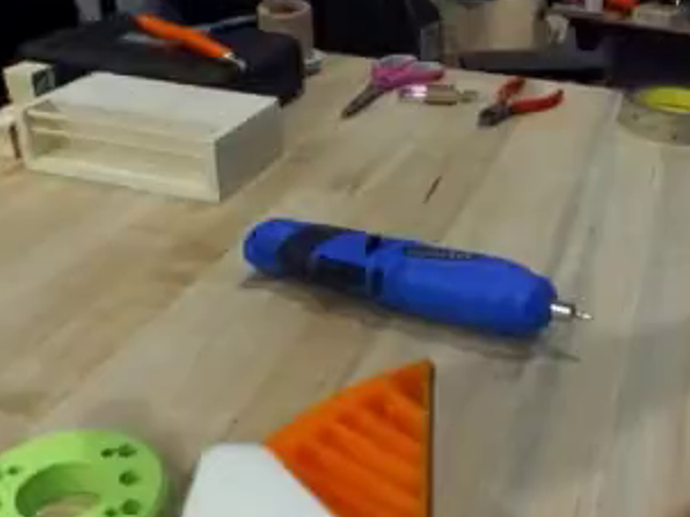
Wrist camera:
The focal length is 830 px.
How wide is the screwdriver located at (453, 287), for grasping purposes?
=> The breadth of the screwdriver located at (453, 287) is about 4.4 centimetres.
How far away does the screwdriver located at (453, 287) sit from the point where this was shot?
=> From the lens, the screwdriver located at (453, 287) is about 49.0 centimetres away.
